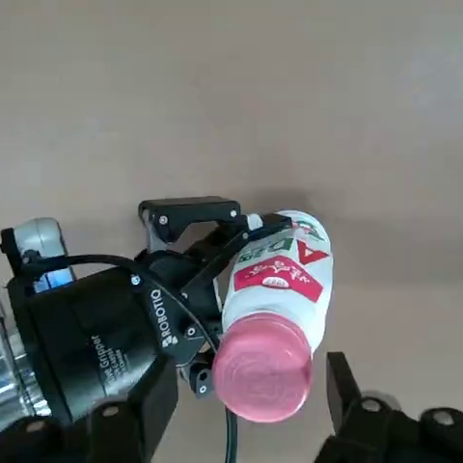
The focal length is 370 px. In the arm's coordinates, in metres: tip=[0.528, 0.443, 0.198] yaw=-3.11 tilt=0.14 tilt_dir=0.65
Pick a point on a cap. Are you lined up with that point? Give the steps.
Cap: pixel (260, 367)
Where the gripper would land: (254, 363)
Error right in the image ≈ 0.005 m
Error up in the image ≈ 0.004 m
Image right, in the arm's axes = (cos(yaw), sin(yaw)) = (cos(-3.11), sin(-3.11)) = (-1.000, -0.032)
Image up, in the arm's axes = (-sin(yaw), cos(yaw)) = (0.032, -1.000)
Move = error right × image right + error up × image up = 0.005 × (-1.000, -0.032) + 0.004 × (0.032, -1.000) = (-0.005, -0.004) m
Goal = tip + move = (0.528, 0.443) + (-0.005, -0.004) = (0.523, 0.439) m
Distance to move = √((-0.005)² + (-0.004)²) = 0.006 m
Lined up (within 0.02 m)? 0.006 < 0.02, so yes
